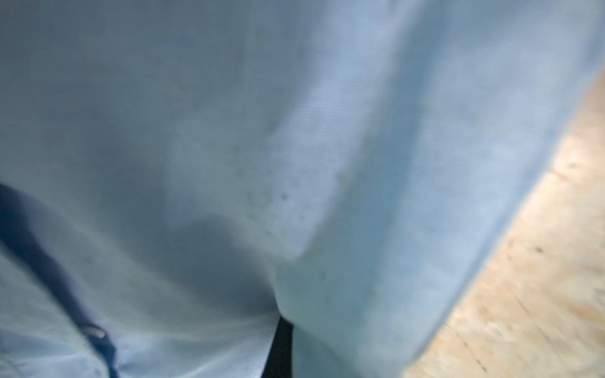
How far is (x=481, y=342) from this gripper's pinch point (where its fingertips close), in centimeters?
7.1

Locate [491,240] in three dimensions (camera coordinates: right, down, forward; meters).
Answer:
(0.058, 0.013, 0.063)

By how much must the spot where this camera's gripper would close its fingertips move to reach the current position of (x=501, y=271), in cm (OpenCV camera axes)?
(6.5, -2.8, -2.8)

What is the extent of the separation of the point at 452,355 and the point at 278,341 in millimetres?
70

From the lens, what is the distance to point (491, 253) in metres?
0.064

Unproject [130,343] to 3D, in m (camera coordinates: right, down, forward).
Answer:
(-0.077, 0.064, 0.097)

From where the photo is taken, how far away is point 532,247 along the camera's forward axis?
61 mm

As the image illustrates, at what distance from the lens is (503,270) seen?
0.216 ft

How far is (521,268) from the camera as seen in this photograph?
0.064 metres

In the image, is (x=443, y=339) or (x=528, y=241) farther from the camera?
(x=443, y=339)

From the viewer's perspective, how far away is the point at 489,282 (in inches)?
2.70

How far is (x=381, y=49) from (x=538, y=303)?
8.7 centimetres

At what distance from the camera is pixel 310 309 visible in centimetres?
7.7

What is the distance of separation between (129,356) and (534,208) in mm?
164

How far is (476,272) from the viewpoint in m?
0.066

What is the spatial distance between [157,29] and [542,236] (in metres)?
0.114

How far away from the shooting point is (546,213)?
0.058 meters

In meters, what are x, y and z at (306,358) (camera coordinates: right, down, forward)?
(0.003, 0.049, 0.067)

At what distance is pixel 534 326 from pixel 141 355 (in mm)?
158

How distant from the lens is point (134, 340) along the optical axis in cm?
9.6

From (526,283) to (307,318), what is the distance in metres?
0.070
